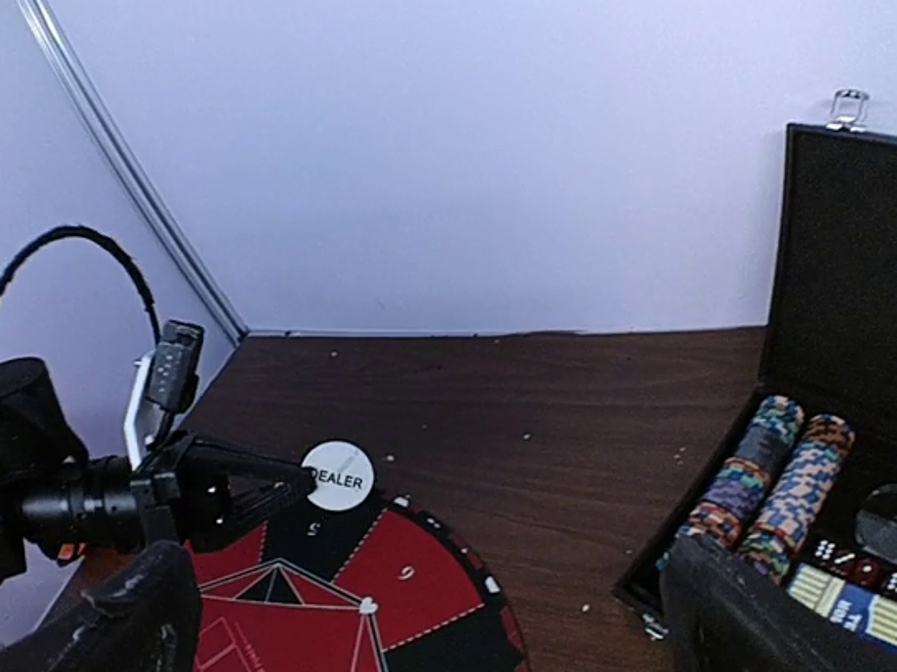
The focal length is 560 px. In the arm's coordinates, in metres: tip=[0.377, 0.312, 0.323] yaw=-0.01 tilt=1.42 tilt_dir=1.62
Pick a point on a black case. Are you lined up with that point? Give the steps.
Black case: pixel (853, 345)
Going straight down, the gripper lands: below the image
Error right in the image ≈ 0.243 m
Error up in the image ≈ 0.199 m
Image right, in the arm's axes = (cos(yaw), sin(yaw)) = (cos(-0.01), sin(-0.01)) = (1.000, -0.010)
Image up, in the arm's axes = (-sin(yaw), cos(yaw)) = (0.010, 1.000)
Move = error right * image right + error up * image up = 0.243 * (1.000, -0.010) + 0.199 * (0.010, 1.000) = (0.245, 0.197) m
New position = tip + move = (0.377, 0.312) + (0.245, 0.197) = (0.622, 0.509) m
Length of the move = sqrt(0.245^2 + 0.197^2) = 0.314 m
Lined up (within 0.02 m)? 0.314 >= 0.02, so no
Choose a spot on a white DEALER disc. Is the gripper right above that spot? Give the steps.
White DEALER disc: pixel (336, 491)
Going straight down, the gripper lands: below the image
Error right in the image ≈ -0.129 m
Error up in the image ≈ 0.164 m
Image right, in the arm's axes = (cos(yaw), sin(yaw)) = (cos(-0.01), sin(-0.01)) = (1.000, -0.010)
Image up, in the arm's axes = (-sin(yaw), cos(yaw)) = (0.010, 1.000)
Move = error right * image right + error up * image up = -0.129 * (1.000, -0.010) + 0.164 * (0.010, 1.000) = (-0.127, 0.165) m
New position = tip + move = (0.377, 0.312) + (-0.127, 0.165) = (0.250, 0.477) m
Length of the move = sqrt((-0.127)^2 + 0.165^2) = 0.208 m
Lined up (within 0.02 m)? 0.208 >= 0.02, so no
